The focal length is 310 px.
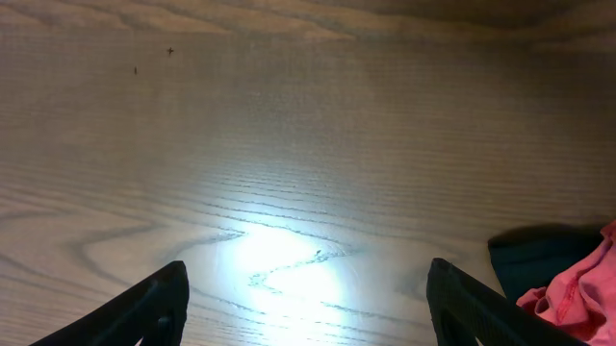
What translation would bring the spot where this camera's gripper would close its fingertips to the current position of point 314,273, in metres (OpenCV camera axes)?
(0.009, 0.060, 0.196)

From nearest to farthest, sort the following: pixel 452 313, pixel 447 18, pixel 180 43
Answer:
1. pixel 452 313
2. pixel 447 18
3. pixel 180 43

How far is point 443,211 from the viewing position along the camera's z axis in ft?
0.883

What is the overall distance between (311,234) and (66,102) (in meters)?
0.264

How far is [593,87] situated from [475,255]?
16.0 centimetres

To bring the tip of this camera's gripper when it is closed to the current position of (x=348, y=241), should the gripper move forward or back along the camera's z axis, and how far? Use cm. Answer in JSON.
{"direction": "forward", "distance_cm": 18.8}

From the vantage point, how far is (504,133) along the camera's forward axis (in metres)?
0.254

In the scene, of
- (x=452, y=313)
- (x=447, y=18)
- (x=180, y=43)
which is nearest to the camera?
(x=452, y=313)

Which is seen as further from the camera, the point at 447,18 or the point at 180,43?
the point at 180,43

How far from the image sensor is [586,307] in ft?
0.767

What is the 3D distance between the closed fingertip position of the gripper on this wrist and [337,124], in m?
0.191

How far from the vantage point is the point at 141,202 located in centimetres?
30.1

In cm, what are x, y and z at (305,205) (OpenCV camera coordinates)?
(0.0, 3.0, 28.2)

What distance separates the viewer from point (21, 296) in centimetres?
33.5

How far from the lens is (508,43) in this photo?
24.4 centimetres

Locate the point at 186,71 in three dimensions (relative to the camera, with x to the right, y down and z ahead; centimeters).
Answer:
(-10.6, -8.9, 27.6)

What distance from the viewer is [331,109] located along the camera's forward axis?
0.267m

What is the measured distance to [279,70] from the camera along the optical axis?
26.7 centimetres

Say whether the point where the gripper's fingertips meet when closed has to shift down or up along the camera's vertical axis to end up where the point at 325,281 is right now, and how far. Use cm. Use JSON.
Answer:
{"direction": "down", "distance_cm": 6.7}

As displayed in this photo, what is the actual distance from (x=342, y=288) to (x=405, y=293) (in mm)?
58

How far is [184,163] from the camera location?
290 mm

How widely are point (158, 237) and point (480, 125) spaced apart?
310mm

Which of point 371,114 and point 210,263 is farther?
point 210,263

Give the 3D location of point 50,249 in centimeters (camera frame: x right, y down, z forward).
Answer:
(-26.5, 8.1, 32.2)

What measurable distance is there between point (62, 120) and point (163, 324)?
306 mm

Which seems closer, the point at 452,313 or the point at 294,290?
the point at 452,313

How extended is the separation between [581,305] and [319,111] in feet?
0.830
